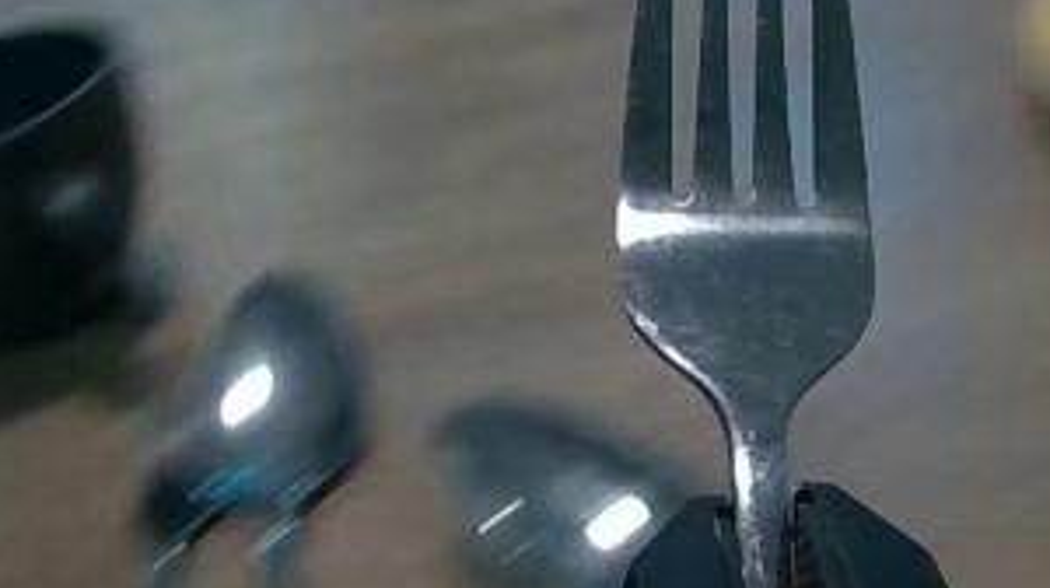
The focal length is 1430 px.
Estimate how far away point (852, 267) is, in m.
0.12
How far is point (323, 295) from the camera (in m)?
0.34
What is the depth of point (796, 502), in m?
0.11
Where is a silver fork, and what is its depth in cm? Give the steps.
Location: (747, 285)
Edge pixels: (621, 281), (869, 281)
Size in the image = 869 − 621 = 248 px
Physical size ≈ 2.2 cm
Depth = focal length × physical size / size in the image = 1430 × 2.2 / 248 = 12.7 cm
